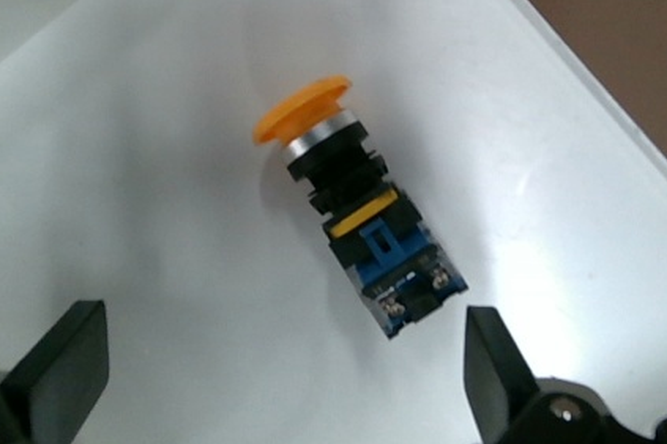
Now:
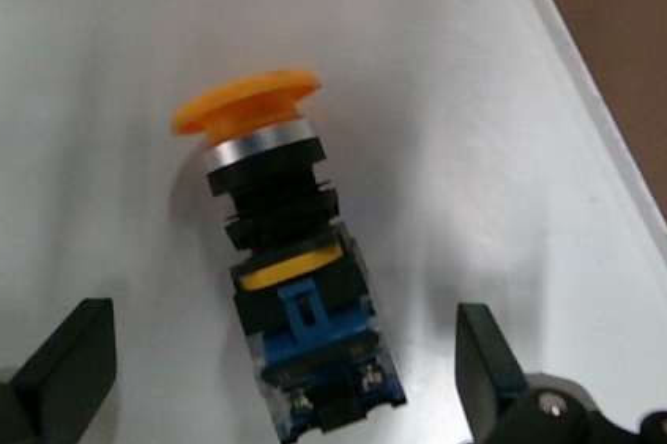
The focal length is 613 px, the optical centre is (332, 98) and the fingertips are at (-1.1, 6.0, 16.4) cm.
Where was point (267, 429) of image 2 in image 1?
[376, 330]
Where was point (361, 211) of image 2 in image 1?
[404, 164]
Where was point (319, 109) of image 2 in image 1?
[354, 100]
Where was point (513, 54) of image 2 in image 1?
[489, 24]
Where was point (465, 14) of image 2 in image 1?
[445, 3]
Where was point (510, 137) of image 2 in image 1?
[503, 87]
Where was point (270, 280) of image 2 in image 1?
[351, 226]
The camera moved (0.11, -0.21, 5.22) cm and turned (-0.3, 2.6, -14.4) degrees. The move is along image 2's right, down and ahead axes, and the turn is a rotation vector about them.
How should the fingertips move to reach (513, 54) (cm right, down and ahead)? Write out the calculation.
In image 1: (489, 24)
Lens distortion: small
Corrected for the turn = (489, 24) rotated by (0.3, -2.6, 14.4) degrees = (474, 59)
Parallax in x = 474 - 513 = -39 px
Pixels from centre = 474 - 332 = 142 px
Depth = (focal length * move right - pixels from centre * move ahead) / parallax = (613 * 0.11 - 142 * 5.22) / (-39) = (67.43 - 741.24) / (-39) = -673.81 / (-39) = 17.3 cm
Right of the camera = (x - centre x) * depth / focal length = (513 - 332) * 17.3 / 613 = 5.1 cm
Down from the camera = (y - centre y) * depth / focal length = (54 - 98) * 17.3 / 613 = -1.2 cm
From the fingertips = (right, down, depth) - fingertips = (5.1, -1.2, 17.3) - (-1.1, 6.0, 16.4) = (6.2, -7.2, 0.9) cm
Would closing now pinch that exact spot? no
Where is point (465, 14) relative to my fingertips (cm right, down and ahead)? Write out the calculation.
In image 1: (445, 3)
Lens distortion: small
Corrected for the turn = (445, 3) rotated by (0.3, -2.6, 14.4) degrees = (437, 28)
Parallax in x = 437 - 465 = -28 px
Pixels from centre = 437 - 332 = 105 px
Depth = (focal length * move right - pixels from centre * move ahead) / parallax = (613 * 0.11 - 105 * 5.22) / (-28) = (67.43 - 548.1) / (-28) = -480.67 / (-28) = 17.2 cm
Right of the camera = (x - centre x) * depth / focal length = (465 - 332) * 17.2 / 613 = 3.7 cm
Down from the camera = (y - centre y) * depth / focal length = (14 - 98) * 17.2 / 613 = -2.4 cm
From the fingertips = (right, down, depth) - fingertips = (3.7, -2.4, 17.2) - (-1.1, 6.0, 16.4) = (4.8, -8.4, 0.8) cm
Would closing now pinch that exact spot? no
